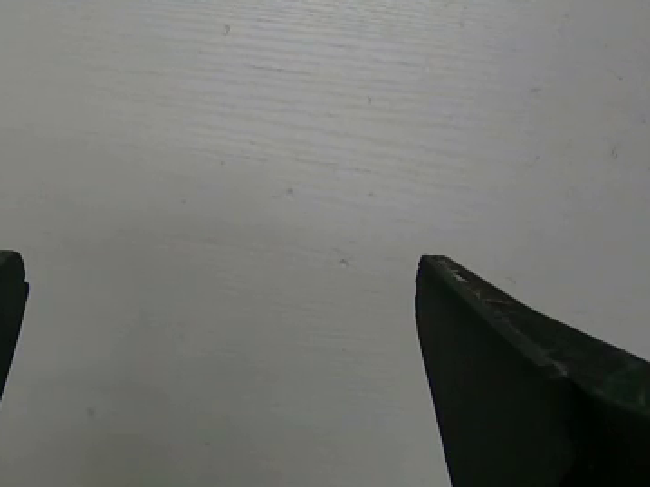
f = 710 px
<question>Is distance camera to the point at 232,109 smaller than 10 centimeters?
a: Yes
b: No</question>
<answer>b</answer>
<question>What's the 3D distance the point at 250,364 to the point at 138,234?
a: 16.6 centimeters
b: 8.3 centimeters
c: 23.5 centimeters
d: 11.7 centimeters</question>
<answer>b</answer>
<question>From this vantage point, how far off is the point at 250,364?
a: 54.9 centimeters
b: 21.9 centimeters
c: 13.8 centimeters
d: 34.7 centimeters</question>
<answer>d</answer>
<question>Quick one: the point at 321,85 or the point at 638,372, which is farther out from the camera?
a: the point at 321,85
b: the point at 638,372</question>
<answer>a</answer>
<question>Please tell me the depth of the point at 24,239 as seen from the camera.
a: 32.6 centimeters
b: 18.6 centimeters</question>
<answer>a</answer>
